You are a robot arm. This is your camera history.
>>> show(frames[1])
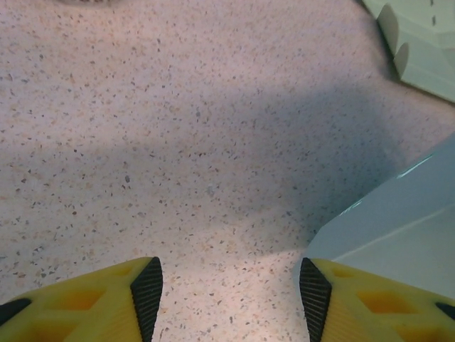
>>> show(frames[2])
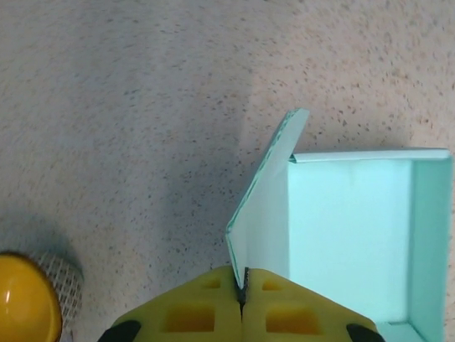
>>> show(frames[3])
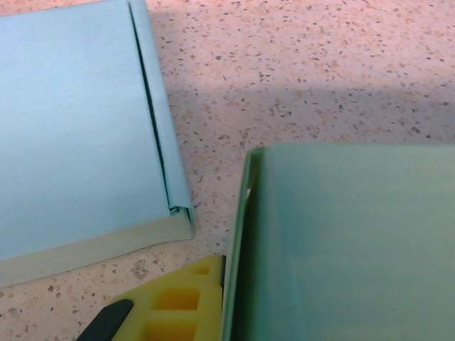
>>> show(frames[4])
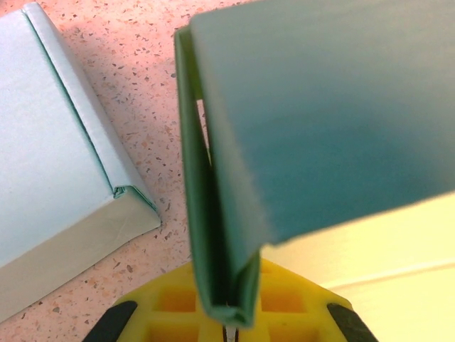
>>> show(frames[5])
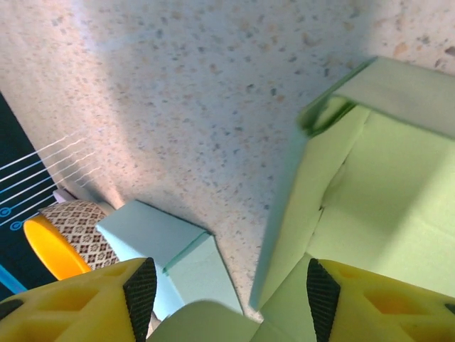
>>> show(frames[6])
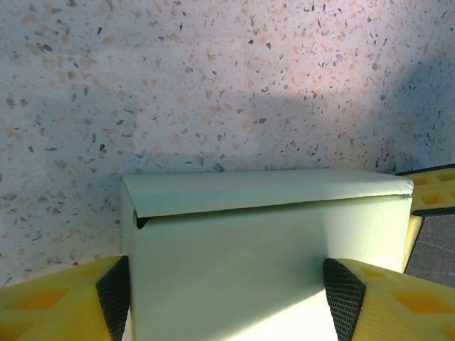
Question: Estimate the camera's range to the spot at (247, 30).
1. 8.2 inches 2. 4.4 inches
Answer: 2

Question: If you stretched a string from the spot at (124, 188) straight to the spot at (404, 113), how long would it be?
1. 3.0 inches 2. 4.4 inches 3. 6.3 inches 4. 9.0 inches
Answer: 3

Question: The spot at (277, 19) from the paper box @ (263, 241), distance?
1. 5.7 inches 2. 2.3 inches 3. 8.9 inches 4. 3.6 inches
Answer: 4

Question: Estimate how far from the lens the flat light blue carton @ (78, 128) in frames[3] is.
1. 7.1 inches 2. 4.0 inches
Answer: 2

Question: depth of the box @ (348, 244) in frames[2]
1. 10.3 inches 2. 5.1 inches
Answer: 1

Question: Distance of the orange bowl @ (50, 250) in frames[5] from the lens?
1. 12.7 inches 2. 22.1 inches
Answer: 1

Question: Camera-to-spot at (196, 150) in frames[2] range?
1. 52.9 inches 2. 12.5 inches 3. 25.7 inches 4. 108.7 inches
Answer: 2

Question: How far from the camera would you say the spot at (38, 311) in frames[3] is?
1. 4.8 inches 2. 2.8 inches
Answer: 1

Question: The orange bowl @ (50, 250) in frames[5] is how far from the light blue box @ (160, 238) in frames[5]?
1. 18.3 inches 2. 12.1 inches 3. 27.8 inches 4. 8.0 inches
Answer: 4

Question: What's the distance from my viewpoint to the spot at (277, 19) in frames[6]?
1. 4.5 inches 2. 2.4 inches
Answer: 1

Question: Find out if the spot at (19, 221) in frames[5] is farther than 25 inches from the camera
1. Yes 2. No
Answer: 2

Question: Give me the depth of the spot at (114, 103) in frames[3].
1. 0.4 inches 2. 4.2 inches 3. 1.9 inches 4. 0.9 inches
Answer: 2

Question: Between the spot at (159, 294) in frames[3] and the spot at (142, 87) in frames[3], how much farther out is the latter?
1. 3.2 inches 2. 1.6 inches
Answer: 2

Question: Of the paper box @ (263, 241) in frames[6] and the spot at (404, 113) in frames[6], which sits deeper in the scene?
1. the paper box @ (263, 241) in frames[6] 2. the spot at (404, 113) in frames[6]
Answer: 2

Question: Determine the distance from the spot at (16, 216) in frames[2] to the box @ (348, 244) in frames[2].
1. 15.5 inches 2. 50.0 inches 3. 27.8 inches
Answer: 1

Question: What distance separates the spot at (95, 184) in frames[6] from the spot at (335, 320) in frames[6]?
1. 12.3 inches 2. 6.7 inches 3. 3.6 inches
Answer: 3

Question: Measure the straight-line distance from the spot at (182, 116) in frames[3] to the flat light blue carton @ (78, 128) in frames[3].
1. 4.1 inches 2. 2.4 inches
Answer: 2

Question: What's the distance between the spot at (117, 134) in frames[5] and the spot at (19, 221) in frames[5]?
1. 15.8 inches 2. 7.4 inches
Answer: 1

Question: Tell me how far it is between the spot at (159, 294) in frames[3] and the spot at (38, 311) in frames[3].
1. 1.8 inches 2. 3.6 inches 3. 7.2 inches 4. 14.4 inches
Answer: 2

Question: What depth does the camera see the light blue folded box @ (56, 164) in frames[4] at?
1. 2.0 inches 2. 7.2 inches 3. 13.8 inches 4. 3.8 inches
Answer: 4

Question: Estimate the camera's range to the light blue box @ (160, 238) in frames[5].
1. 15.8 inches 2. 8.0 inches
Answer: 2

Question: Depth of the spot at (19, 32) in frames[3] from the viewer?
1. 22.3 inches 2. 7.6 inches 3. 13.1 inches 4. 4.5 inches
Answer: 4

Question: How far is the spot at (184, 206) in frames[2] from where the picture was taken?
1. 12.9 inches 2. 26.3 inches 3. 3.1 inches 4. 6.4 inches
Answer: 1

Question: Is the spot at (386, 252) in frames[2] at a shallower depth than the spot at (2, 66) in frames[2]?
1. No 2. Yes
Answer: 2

